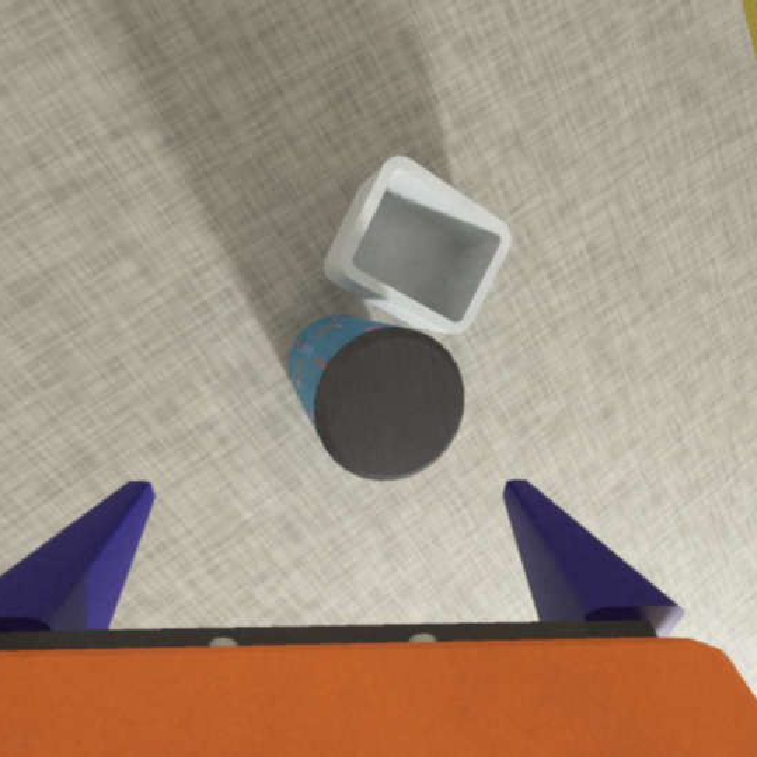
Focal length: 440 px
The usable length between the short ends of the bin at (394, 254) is 73 millimeters.
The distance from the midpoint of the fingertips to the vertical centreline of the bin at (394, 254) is 111 millimeters.
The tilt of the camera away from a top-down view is 20°.
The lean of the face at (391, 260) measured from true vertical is 90°.
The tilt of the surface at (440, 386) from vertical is 90°.
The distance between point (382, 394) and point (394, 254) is 140 millimeters.
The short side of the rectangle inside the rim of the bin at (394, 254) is 57 millimeters.
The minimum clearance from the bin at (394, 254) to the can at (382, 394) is 14 millimeters.
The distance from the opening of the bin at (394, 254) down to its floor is 47 millimeters.
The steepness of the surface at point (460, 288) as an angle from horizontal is 90°.
